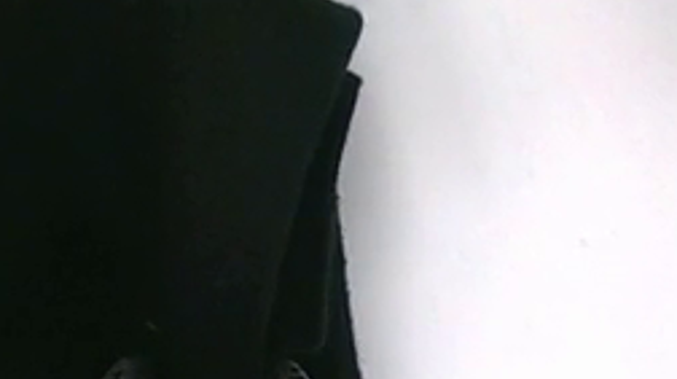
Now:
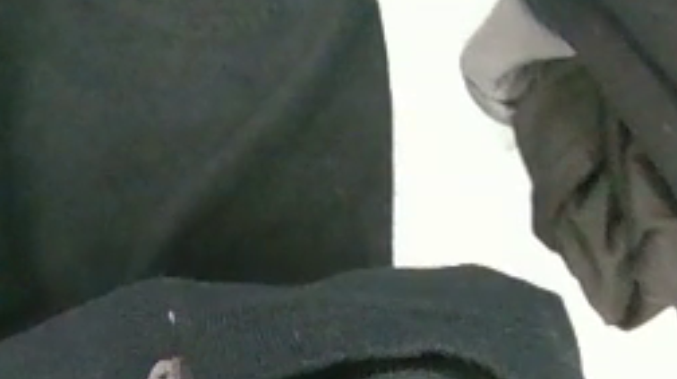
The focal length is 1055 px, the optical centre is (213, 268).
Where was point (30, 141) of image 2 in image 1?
out of view
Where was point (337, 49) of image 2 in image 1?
out of view
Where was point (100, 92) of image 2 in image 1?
out of view
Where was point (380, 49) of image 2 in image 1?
out of view
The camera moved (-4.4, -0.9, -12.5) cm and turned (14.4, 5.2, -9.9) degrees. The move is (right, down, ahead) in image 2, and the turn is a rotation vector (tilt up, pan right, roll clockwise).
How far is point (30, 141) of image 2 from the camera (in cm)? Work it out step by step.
Match in image 1: out of view, so can't triangulate
Estimated depth ≈ 27.2 cm
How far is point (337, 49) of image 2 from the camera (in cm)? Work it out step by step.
Match in image 1: out of view, so can't triangulate
Estimated depth ≈ 26.1 cm
